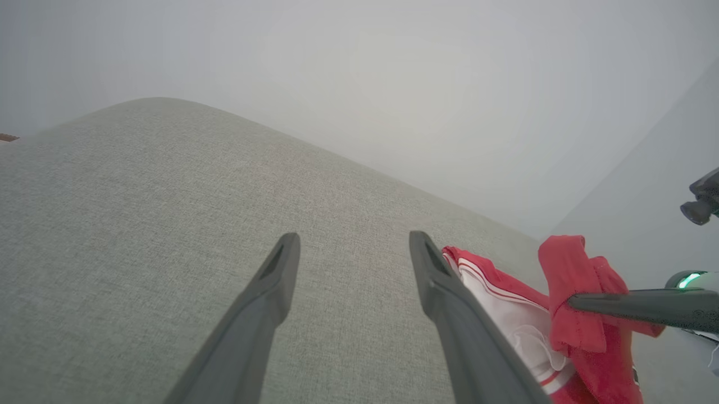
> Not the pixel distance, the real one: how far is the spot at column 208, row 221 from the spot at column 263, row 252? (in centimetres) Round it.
It comes to 5 cm.
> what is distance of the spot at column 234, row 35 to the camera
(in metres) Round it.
0.51 m.
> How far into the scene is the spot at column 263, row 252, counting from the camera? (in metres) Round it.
Approximately 0.22 m.
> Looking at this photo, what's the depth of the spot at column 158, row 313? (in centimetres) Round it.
Roughly 17 cm from the viewpoint.
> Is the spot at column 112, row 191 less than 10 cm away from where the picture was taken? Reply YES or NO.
NO
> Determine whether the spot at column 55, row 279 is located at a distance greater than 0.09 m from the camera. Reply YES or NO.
YES
